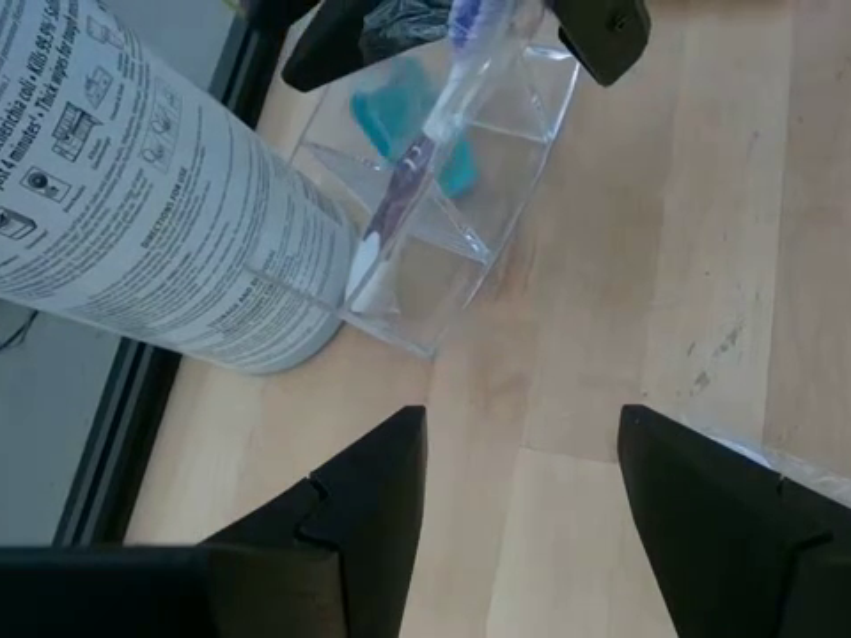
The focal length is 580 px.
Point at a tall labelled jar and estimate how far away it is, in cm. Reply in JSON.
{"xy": [91, 178], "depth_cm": 16.7}
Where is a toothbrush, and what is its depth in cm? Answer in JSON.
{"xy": [401, 195], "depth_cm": 21.3}
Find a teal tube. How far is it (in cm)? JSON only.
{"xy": [389, 107], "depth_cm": 23.6}
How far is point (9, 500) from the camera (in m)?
1.544
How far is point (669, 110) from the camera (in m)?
0.267
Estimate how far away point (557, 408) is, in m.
0.246
